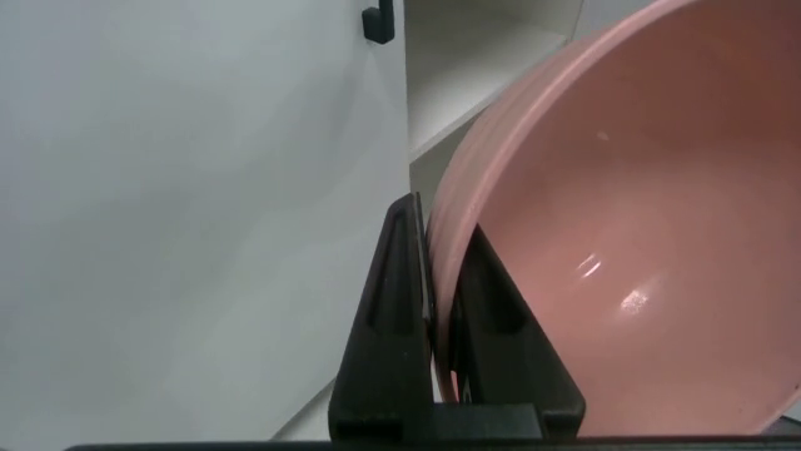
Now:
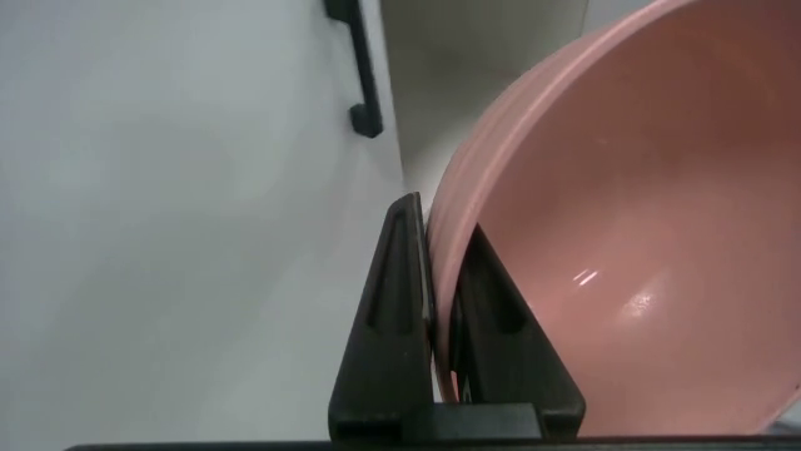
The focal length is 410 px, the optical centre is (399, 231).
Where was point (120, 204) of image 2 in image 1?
[118, 106]
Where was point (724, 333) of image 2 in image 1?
[757, 252]
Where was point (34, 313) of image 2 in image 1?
[28, 217]
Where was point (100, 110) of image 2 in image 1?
out of view
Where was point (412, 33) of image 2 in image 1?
out of view
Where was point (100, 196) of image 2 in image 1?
[97, 93]
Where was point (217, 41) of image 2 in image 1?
out of view
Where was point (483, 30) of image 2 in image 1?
out of view
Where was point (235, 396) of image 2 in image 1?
[235, 327]
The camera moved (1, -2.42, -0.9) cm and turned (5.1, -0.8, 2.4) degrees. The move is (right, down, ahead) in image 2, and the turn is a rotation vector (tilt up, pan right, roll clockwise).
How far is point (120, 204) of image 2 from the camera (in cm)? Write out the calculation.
Match in image 1: (118, 106)
Lens distortion: small
With the camera's turn undone = (118, 106) rotated by (-5.1, 0.8, -2.4) degrees = (128, 157)
Shift in y = 157 − 204 = -47 px
Pixels from centre = 157 − 231 = -74 px
Depth = (focal length × move down − pixels from centre × move ahead) ÷ shift = (410 × (-2.42) − (-74) × (-0.9)) ÷ (-47) = (-992.2 − 66.6) ÷ (-47) = -1058.8 ÷ (-47) = 22.5 cm
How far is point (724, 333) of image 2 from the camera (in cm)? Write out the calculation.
Match in image 1: (757, 252)
Lens distortion: small
With the camera's turn undone = (757, 252) rotated by (-5.1, 0.8, -2.4) degrees = (771, 274)
Shift in y = 274 − 333 = -59 px
Pixels from centre = 274 − 231 = 43 px
Depth = (focal length × move down − pixels from centre × move ahead) ÷ shift = (410 × (-2.42) − 43 × (-0.9)) ÷ (-59) = (-992.2 − (-38.7)) ÷ (-59) = -953.5 ÷ (-59) = 16.2 cm
